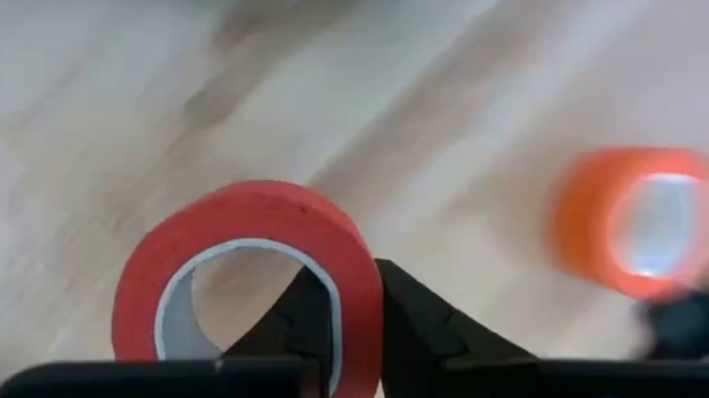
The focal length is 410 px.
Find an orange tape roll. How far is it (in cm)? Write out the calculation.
Position in the image: (629, 214)
Edge pixels: (627, 293), (631, 147)
Apparent span = sqrt((631 - 627)**2 + (293 - 147)**2) = 146 px
Real span ~ 6.0 cm
Distance from the camera = focal length * real span / apparent span = 410 * 6.0 / 146 = 16.8 cm
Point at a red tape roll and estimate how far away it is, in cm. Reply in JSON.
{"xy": [271, 210], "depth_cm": 8.4}
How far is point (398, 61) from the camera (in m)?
0.141
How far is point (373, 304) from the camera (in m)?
0.085
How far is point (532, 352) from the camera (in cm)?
18.0
